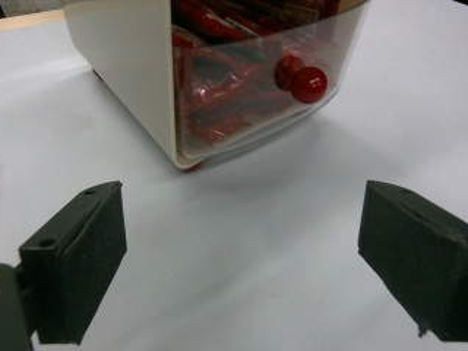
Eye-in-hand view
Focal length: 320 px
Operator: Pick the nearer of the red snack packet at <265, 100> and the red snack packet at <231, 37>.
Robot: The red snack packet at <231, 37>.
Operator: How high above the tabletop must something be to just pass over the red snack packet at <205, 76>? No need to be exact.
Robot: ~76 millimeters.
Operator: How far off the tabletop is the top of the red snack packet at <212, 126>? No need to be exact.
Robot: ~46 millimeters.
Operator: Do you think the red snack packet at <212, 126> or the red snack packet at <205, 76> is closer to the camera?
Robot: The red snack packet at <205, 76>.
